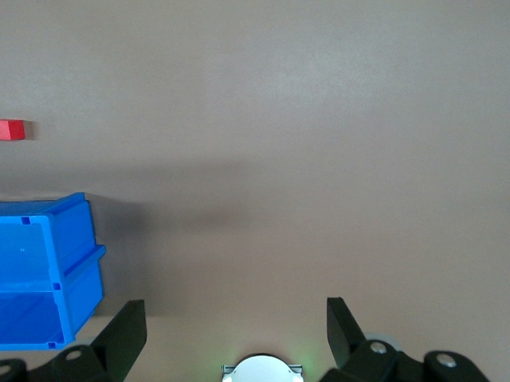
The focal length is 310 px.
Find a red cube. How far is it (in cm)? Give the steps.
Location: (11, 127)
Edges: (12, 119), (12, 139)
Size in the image = 139 − 119 = 20 px
True size ≈ 3.6 cm
Depth = focal length × true size ÷ size in the image = 310 × 3.6 ÷ 20 = 55.8 cm
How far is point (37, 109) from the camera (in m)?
0.580
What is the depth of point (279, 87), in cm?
56.0
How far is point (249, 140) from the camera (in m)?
0.586
